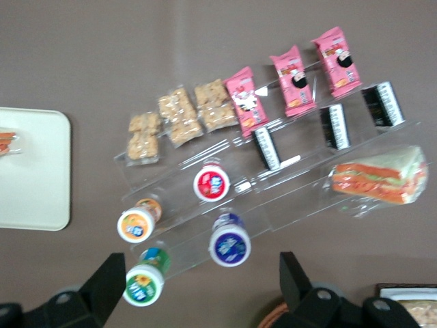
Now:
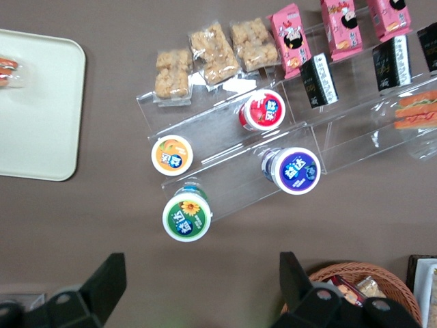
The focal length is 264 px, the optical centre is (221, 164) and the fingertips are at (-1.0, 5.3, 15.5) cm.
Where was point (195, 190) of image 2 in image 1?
[152, 259]
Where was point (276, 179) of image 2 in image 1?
[211, 254]
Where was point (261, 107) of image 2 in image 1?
[207, 183]
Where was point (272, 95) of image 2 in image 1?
[216, 172]
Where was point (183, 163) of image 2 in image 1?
[145, 232]
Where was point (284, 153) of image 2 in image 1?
[218, 233]
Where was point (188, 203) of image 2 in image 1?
[141, 276]
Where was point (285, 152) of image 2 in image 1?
[219, 232]
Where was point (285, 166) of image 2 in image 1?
[218, 245]
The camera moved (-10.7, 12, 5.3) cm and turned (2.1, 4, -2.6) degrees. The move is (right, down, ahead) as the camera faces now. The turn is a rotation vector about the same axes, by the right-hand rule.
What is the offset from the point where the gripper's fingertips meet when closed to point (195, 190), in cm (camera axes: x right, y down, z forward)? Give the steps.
Match in image 1: (152, 259)
Lens distortion: small
Corrected for the turn = (152, 259) rotated by (-2.1, -4, 2.6) degrees = (126, 269)
Shift in y = 269 - 190 = 79 px
Pixels from centre = 269 - 164 = 105 px
Depth = (focal length * move down - pixels from centre * move ahead) / shift = (264 * 12 - 105 * 5.3) / 79 = (3168 - 556.5) / 79 = 2611.5 / 79 = 33.1 cm
Right of the camera = (x - centre x) * depth / focal length = (195 - 221) * 33.1 / 264 = -3.3 cm
Down from the camera = (y - centre y) * depth / focal length = (190 - 164) * 33.1 / 264 = 3.3 cm
Offset = (right, down, depth) - fingertips = (-3.3, 3.3, 33.1) - (-1.0, 5.3, 15.5) = (-2.3, -2.0, 17.6) cm
Would the fingertips close on that exact spot? no
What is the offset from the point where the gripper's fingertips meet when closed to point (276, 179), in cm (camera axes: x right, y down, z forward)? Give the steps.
Match in image 1: (211, 254)
Lens distortion: small
Corrected for the turn = (211, 254) rotated by (-2.1, -4, 2.6) degrees = (188, 265)
Shift in x = 188 - 276 = -88 px
Pixels from centre = 188 - 221 = -33 px
Depth = (focal length * move right - pixels from centre * move ahead) / shift = (264 * (-10.7) - (-33) * 5.3) / (-88) = (-2824.8 - (-174.9)) / (-88) = -2649.9 / (-88) = 30.1 cm
Right of the camera = (x - centre x) * depth / focal length = (276 - 221) * 30.1 / 264 = 6.3 cm
Down from the camera = (y - centre y) * depth / focal length = (179 - 164) * 30.1 / 264 = 1.7 cm
Offset = (right, down, depth) - fingertips = (6.3, 1.7, 30.1) - (-1.0, 5.3, 15.5) = (7.3, -3.6, 14.6) cm
Would the fingertips close on that exact spot? no
